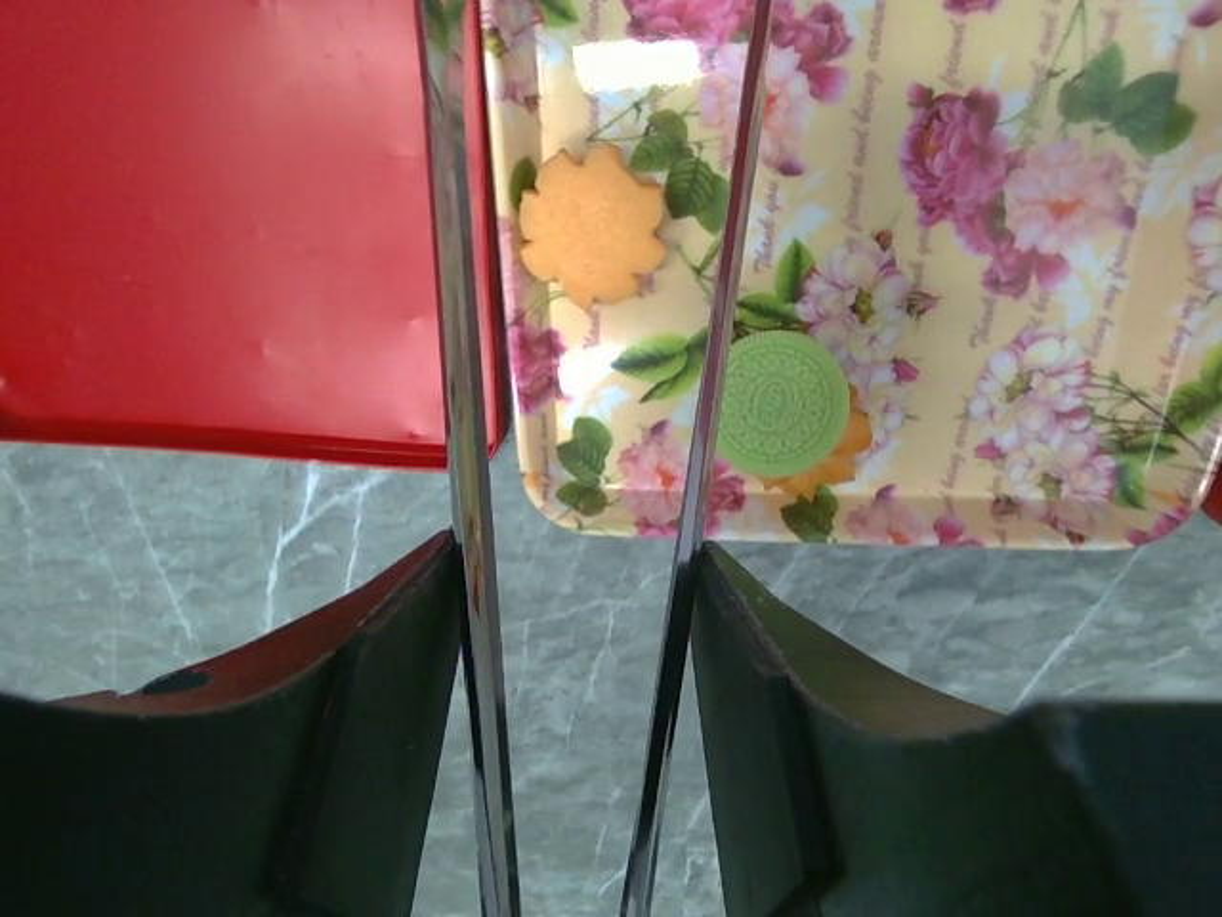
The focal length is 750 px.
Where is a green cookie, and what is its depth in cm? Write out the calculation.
Pixel: (787, 402)
Endpoints: (777, 476), (796, 332)
Size in the image = sqrt((796 - 777)^2 + (476 - 332)^2) = 145 px
Actual size: about 4.3 cm
Distance from the camera = focal length * actual size / size in the image = 750 * 4.3 / 145 = 22.2 cm
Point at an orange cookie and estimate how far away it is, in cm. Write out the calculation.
Pixel: (592, 218)
Endpoints: (537, 181), (650, 271)
Size in the image = sqrt((650 - 537)^2 + (271 - 181)^2) = 144 px
Actual size: about 4.0 cm
Distance from the camera = focal length * actual size / size in the image = 750 * 4.0 / 144 = 20.8 cm
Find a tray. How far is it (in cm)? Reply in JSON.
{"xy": [986, 211], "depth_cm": 21.0}
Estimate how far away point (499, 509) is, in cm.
27.2
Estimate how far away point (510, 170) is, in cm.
20.9
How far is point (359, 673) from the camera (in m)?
0.086
